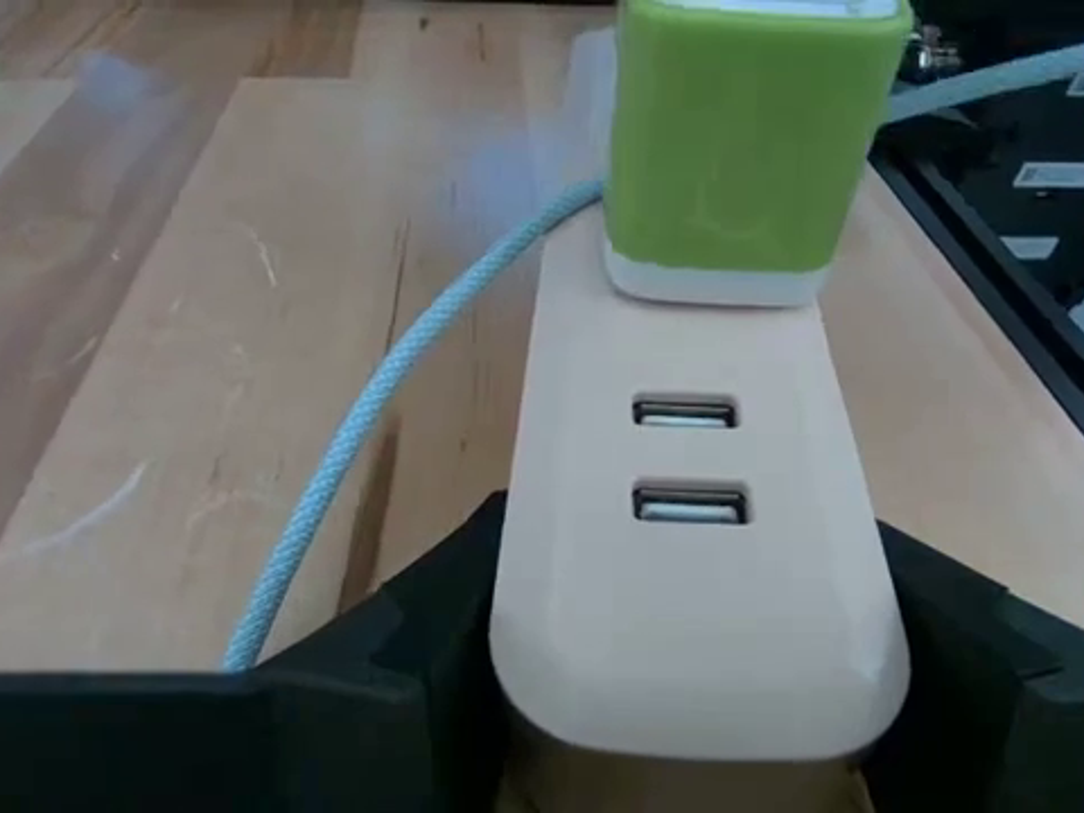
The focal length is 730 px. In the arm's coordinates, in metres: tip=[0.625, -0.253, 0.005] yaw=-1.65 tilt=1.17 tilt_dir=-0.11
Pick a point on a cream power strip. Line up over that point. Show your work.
Cream power strip: pixel (694, 531)
Spot straight below the gripper: (649, 542)
Offset right in the image: about 0.000 m
Offset up in the image: about -0.018 m
Image right, in the arm's axes = (cos(yaw), sin(yaw)) = (cos(-1.65), sin(-1.65)) = (-0.079, -0.997)
Image up, in the arm's axes = (-sin(yaw), cos(yaw)) = (0.997, -0.079)
Move = offset right * image right + offset up * image up = 0.000 * (-0.079, -0.997) + (-0.018) * (0.997, -0.079) = (-0.018, 0.001) m
Goal = tip + move = (0.625, -0.253) + (-0.018, 0.001) = (0.607, -0.252) m
Length of the move = sqrt((-0.018)^2 + 0.001^2) = 0.018 m
Lined up already (within 0.02 m)? 0.018 < 0.02, so yes
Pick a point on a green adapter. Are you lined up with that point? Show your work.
Green adapter: pixel (750, 138)
Spot straight below the gripper: (649, 542)
Offset right in the image: about 0.008 m
Offset up in the image: about 0.025 m
Image right, in the arm's axes = (cos(yaw), sin(yaw)) = (cos(-1.65), sin(-1.65)) = (-0.079, -0.997)
Image up, in the arm's axes = (-sin(yaw), cos(yaw)) = (0.997, -0.079)
Move = offset right * image right + offset up * image up = 0.008 * (-0.079, -0.997) + 0.025 * (0.997, -0.079) = (0.024, -0.010) m
Goal = tip + move = (0.625, -0.253) + (0.024, -0.010) = (0.649, -0.263) m
Length of the move = sqrt(0.024^2 + (-0.010)^2) = 0.026 m
Lined up (within 0.02 m)? 0.026 >= 0.02, so no
